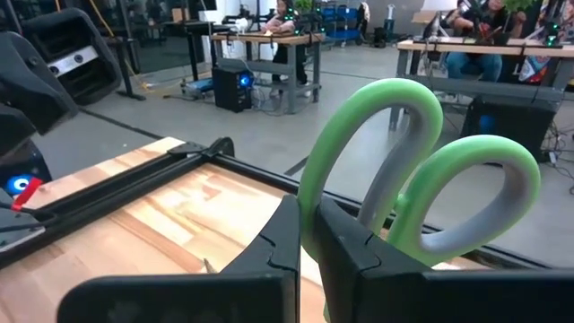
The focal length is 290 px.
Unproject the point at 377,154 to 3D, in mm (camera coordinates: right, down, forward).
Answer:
(786, -36, 2505)

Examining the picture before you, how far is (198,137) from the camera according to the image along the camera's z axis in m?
2.826

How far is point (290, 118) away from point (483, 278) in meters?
3.286

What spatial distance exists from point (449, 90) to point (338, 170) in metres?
1.226

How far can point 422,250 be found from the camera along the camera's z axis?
110 millimetres

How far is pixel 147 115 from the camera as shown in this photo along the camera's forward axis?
3.439m

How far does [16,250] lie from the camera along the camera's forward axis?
0.359 metres

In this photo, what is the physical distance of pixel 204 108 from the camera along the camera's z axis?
3648 millimetres

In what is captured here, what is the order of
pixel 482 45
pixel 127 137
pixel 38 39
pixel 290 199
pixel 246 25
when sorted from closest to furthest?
pixel 290 199, pixel 38 39, pixel 482 45, pixel 127 137, pixel 246 25

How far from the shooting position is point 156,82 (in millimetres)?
4720

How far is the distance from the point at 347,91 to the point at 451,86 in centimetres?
190.6

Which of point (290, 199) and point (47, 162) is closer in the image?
point (290, 199)

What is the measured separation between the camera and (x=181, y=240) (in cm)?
39.3

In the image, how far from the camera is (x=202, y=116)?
340.2 centimetres

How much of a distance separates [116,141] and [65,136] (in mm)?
580

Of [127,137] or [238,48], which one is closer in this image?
[127,137]

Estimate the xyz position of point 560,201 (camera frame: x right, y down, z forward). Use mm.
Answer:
(1752, 272, 1843)

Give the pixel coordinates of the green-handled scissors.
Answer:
(421, 175)
